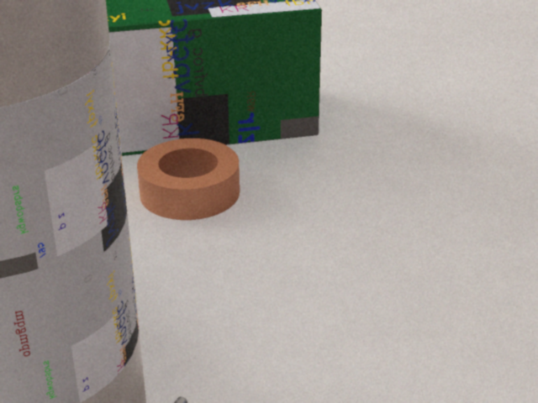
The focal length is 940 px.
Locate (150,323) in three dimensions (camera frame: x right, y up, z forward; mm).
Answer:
(-53, -55, 418)

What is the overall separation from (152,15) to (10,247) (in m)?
0.265

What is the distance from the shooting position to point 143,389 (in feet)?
1.192

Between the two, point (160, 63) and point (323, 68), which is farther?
point (323, 68)

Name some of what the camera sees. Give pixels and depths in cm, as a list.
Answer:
- box (214, 70): 52.9 cm

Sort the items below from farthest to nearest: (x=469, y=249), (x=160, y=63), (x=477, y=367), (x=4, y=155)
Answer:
(x=160, y=63) > (x=469, y=249) > (x=477, y=367) > (x=4, y=155)

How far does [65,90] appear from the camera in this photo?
266 millimetres

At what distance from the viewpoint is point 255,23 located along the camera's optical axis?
0.519 m

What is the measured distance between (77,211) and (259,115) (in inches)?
10.80

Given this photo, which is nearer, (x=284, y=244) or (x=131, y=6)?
(x=284, y=244)

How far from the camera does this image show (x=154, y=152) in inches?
20.11

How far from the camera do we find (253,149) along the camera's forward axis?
1.813 ft

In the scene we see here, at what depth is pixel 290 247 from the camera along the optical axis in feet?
1.533

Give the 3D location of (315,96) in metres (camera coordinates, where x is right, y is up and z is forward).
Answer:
(0.027, 0.062, 0.551)

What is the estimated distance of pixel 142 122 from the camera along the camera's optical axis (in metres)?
0.536

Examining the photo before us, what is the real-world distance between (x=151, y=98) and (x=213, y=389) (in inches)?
8.06

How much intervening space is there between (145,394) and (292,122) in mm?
234

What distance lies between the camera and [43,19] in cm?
25.1
